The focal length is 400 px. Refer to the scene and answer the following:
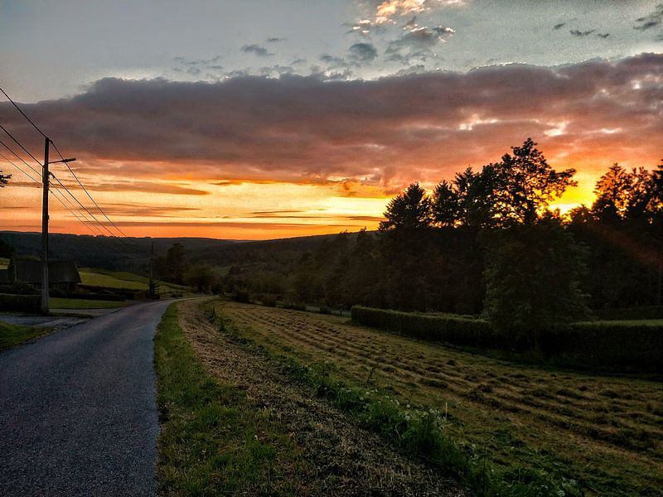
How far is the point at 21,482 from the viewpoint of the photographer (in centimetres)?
541

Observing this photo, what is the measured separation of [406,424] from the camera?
7.20 metres

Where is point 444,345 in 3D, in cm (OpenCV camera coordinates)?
(849, 724, 3034)

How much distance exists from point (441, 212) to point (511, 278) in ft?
126

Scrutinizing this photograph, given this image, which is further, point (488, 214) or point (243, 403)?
point (488, 214)

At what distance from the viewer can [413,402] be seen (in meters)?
12.5

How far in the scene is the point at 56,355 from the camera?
47.8ft

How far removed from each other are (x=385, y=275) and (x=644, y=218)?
35.9 meters

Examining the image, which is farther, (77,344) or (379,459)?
(77,344)

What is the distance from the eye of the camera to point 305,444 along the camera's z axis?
6543 mm

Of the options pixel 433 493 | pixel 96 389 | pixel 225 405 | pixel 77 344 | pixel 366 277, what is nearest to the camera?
pixel 433 493

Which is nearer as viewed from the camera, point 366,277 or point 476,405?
point 476,405

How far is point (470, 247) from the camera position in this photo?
5494cm

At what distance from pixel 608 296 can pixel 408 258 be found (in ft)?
85.7

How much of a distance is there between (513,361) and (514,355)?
2.76 ft

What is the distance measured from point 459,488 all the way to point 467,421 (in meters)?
6.89

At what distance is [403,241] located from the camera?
6188 centimetres

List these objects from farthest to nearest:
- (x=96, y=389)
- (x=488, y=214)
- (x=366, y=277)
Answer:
1. (x=366, y=277)
2. (x=488, y=214)
3. (x=96, y=389)

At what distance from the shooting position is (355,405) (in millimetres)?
8703

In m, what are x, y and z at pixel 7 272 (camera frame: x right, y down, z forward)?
(-52.06, 3.93, 65.06)

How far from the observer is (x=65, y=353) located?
15.1 meters

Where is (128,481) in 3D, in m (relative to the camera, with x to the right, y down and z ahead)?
(-2.72, 3.12, 5.41)

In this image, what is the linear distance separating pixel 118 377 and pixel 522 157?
2762 cm
